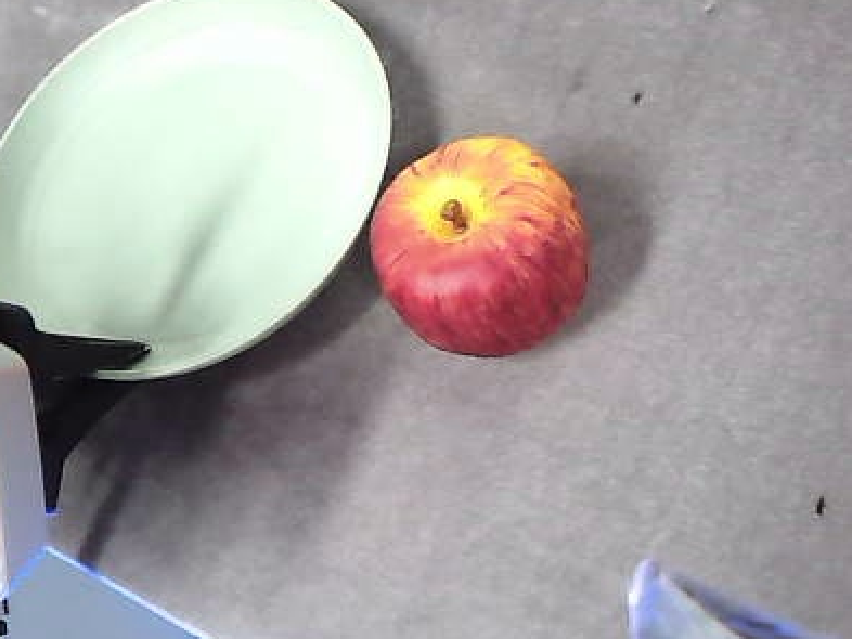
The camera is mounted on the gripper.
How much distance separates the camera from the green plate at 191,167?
Approximately 45.2 cm.
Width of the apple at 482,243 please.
Approximately 6.8 cm.
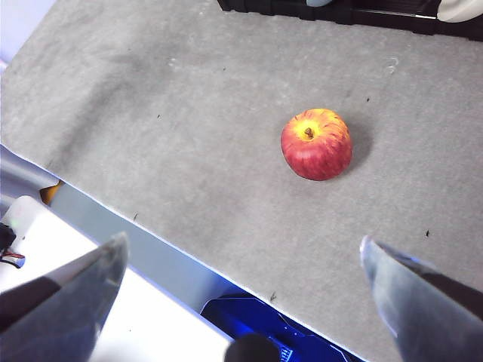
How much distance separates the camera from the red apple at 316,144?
Approximately 33.1 cm.
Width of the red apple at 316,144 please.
Approximately 7.1 cm.
